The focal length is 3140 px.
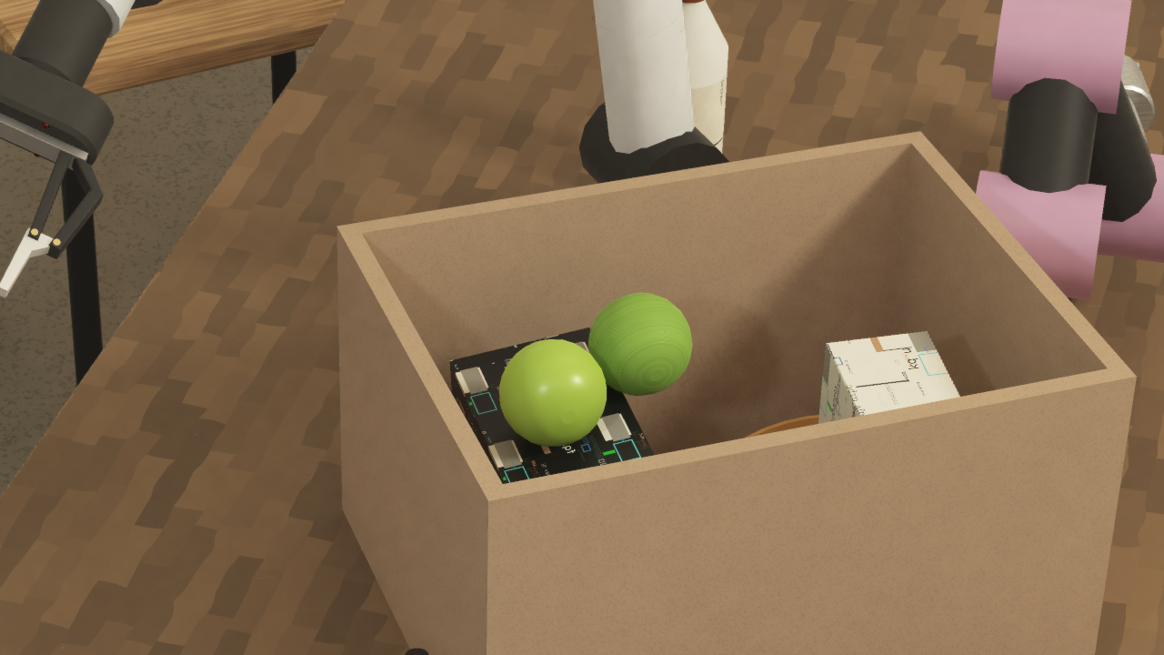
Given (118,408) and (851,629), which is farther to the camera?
(118,408)

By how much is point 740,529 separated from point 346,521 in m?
0.365

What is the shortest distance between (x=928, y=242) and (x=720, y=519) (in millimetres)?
352

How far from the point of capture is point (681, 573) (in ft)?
5.900

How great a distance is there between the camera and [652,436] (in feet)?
6.947

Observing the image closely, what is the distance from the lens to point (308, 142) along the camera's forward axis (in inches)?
97.41

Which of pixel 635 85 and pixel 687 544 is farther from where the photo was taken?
pixel 635 85

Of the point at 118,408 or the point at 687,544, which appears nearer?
the point at 687,544

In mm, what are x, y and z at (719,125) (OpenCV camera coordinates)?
(104, -152, 2369)

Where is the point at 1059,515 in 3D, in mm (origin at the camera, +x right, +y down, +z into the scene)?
(286, 112, 1878)

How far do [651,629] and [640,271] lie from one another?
0.309m

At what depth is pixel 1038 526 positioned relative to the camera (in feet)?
6.158

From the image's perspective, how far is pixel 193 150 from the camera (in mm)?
3658

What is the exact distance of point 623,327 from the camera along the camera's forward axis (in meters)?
1.904

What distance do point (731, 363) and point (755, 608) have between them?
308 mm

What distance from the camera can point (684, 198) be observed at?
202.0 cm

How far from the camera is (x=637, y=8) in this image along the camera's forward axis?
2.043 m

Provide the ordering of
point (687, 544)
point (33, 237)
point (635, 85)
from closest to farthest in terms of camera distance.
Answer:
point (687, 544), point (33, 237), point (635, 85)

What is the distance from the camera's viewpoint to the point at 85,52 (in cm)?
201.1

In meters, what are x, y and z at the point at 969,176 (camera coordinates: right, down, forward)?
(0.304, -0.119, 2.458)

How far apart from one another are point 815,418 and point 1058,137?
0.794ft

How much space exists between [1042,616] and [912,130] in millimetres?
683

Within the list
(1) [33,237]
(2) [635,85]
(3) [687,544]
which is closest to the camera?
(3) [687,544]
